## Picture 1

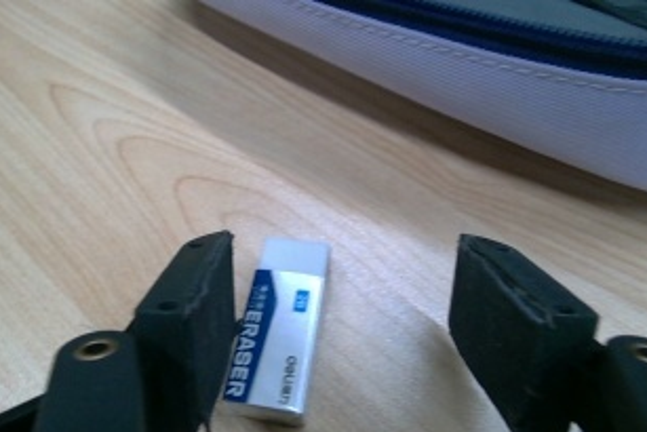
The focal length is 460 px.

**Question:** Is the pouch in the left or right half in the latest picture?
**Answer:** right

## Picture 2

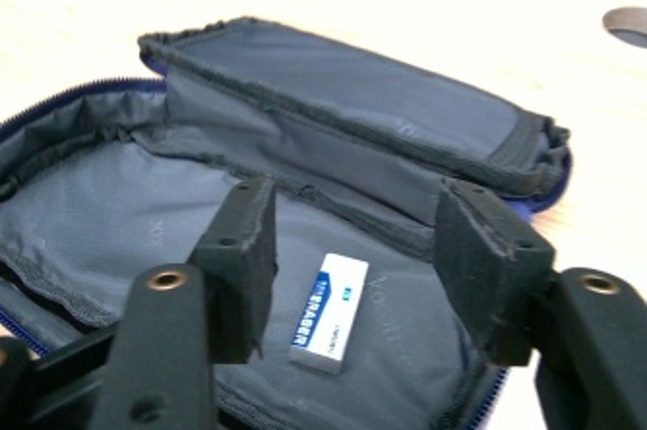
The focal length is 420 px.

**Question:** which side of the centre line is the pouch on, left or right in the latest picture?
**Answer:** left

